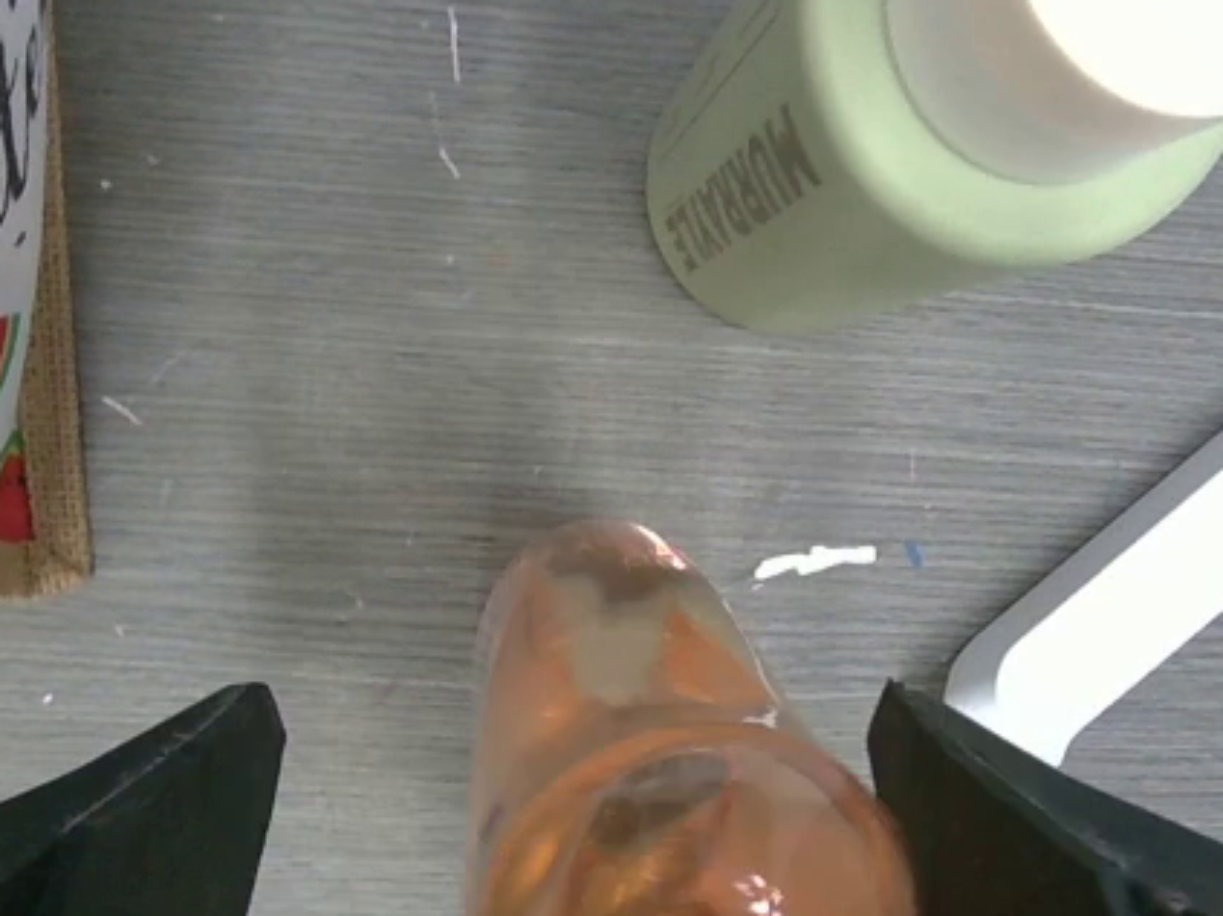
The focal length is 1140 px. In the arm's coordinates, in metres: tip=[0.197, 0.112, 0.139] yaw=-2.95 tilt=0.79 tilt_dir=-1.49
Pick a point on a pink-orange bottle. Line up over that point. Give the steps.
Pink-orange bottle: pixel (680, 859)
Where the gripper would land: (572, 715)
Offset right in the picture ≈ 0.004 m
Offset up in the picture ≈ -0.001 m
Picture right, in the arm's axes = (cos(yaw), sin(yaw)) = (cos(-2.95), sin(-2.95)) = (-0.982, -0.190)
Picture up, in the arm's axes = (-sin(yaw), cos(yaw)) = (0.190, -0.982)
Move = offset right × picture right + offset up × picture up = 0.004 × (-0.982, -0.190) + (-0.001) × (0.190, -0.982) = (-0.004, 0.000) m
Goal = tip + move = (0.197, 0.112) + (-0.004, 0.000) = (0.193, 0.112) m
Distance to move = √((-0.004)² + 0.000²) = 0.004 m
Lined up already (within 0.02 m)? 0.004 < 0.02, so yes
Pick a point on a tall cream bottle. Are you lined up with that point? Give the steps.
Tall cream bottle: pixel (978, 73)
Where the gripper would land: (572, 715)
Offset right in the picture ≈ 0.048 m
Offset up in the picture ≈ 0.080 m
Picture right, in the arm's axes = (cos(yaw), sin(yaw)) = (cos(-2.95), sin(-2.95)) = (-0.982, -0.190)
Picture up, in the arm's axes = (-sin(yaw), cos(yaw)) = (0.190, -0.982)
Move = offset right × picture right + offset up × picture up = 0.048 × (-0.982, -0.190) + 0.080 × (0.190, -0.982) = (-0.032, -0.088) m
Goal = tip + move = (0.197, 0.112) + (-0.032, -0.088) = (0.165, 0.024) m
Distance to move = √((-0.032)² + (-0.088)²) = 0.094 m
Lined up (within 0.02 m)? 0.094 ≥ 0.02, so no
